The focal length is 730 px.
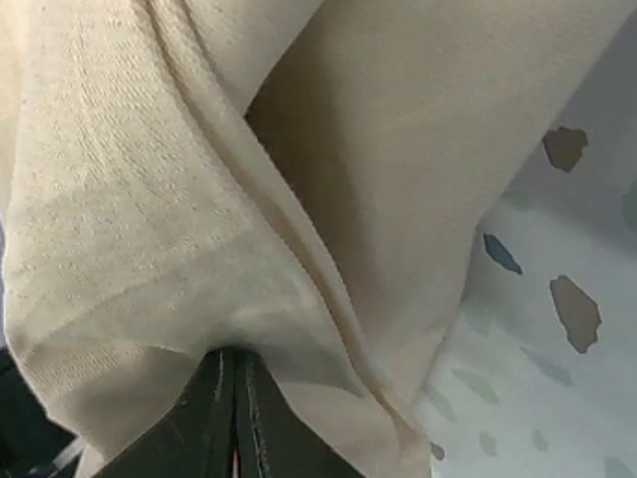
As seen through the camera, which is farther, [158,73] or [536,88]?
[536,88]

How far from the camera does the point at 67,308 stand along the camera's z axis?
121mm

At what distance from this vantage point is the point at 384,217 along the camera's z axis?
0.133 m

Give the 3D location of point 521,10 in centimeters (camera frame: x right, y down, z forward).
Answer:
(2.6, -3.0, 10.0)

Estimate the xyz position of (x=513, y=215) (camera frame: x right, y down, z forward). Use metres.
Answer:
(0.042, -0.005, 0.165)

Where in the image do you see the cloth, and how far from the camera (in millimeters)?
(247,67), 94 millimeters

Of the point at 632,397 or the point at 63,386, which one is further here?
the point at 632,397

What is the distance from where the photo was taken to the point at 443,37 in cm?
10.4

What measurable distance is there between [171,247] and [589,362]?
0.107m

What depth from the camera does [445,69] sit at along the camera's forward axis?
10.8cm

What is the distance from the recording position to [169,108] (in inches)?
3.65

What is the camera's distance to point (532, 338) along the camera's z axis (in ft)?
0.599

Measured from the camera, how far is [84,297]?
119mm

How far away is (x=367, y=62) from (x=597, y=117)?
49 mm

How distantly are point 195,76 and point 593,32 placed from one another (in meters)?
0.055

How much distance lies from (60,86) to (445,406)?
0.175 metres

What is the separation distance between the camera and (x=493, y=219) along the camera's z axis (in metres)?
0.171
